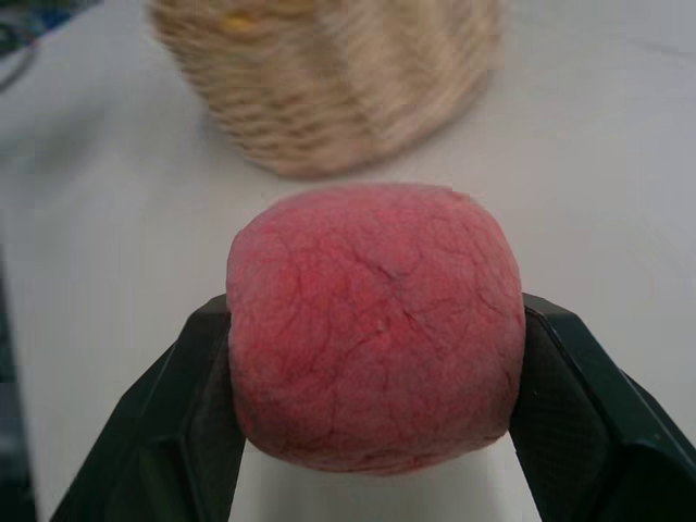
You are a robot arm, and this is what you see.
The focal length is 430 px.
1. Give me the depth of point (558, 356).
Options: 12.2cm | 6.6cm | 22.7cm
6.6cm
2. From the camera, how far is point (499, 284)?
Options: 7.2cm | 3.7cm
7.2cm
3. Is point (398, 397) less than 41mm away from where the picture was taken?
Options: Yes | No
No
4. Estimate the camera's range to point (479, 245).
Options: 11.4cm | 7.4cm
7.4cm
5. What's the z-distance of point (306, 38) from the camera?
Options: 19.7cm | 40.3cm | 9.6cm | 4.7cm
19.7cm
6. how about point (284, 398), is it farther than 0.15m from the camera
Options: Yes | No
No
